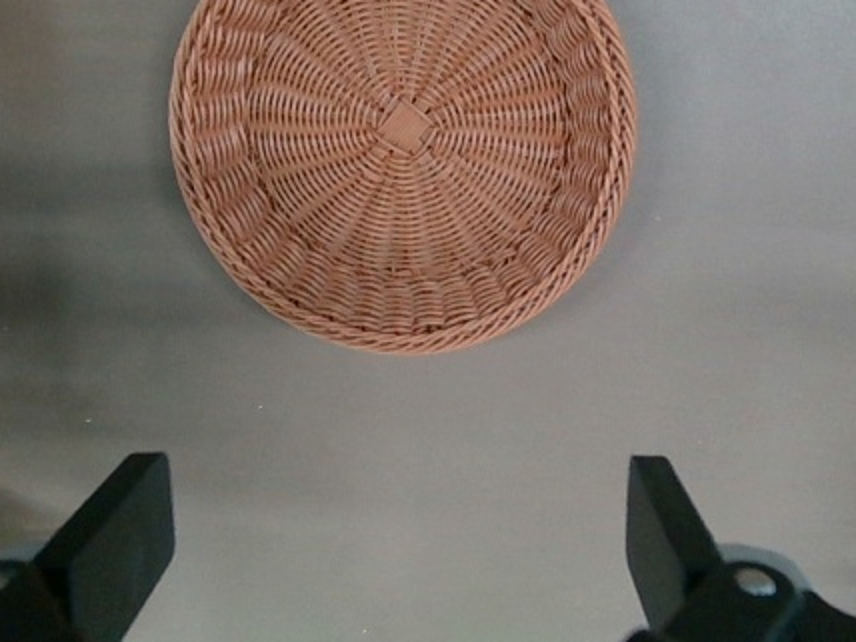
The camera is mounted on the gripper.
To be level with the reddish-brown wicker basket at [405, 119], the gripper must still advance 37.9 centimeters.
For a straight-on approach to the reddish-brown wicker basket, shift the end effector 2.5 centimeters to the left and 5.8 centimeters up.
